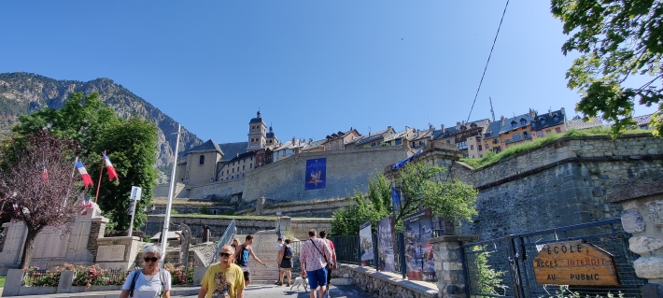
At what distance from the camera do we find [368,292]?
9.47 metres

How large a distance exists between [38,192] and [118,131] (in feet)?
41.6

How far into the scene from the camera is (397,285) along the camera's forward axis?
721 cm

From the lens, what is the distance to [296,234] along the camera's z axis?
86.5ft

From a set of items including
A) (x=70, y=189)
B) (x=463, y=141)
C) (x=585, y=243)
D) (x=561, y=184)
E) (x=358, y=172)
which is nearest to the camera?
(x=585, y=243)

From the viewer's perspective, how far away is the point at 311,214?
1595 inches

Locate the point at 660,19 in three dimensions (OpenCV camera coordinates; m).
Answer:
(5.56, -2.19, 6.19)

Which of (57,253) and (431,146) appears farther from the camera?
(431,146)

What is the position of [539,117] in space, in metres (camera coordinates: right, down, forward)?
(31.14, -4.74, 54.49)

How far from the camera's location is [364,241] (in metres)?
10.4

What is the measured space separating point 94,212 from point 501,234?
1872cm

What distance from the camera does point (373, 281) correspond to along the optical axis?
909cm

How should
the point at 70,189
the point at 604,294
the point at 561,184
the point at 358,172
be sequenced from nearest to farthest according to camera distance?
the point at 604,294
the point at 561,184
the point at 70,189
the point at 358,172

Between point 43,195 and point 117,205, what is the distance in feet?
32.5

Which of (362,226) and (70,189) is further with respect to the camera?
(70,189)

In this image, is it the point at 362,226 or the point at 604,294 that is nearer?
the point at 604,294

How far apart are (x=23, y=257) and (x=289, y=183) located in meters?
39.1

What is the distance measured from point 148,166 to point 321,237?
23.2 metres

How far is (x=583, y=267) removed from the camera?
11.0 feet

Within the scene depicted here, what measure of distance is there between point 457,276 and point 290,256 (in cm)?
669

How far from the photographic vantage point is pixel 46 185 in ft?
52.4

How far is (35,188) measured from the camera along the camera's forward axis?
50.8ft

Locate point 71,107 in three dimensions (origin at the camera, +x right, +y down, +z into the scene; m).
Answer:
(-20.41, -3.21, 28.34)
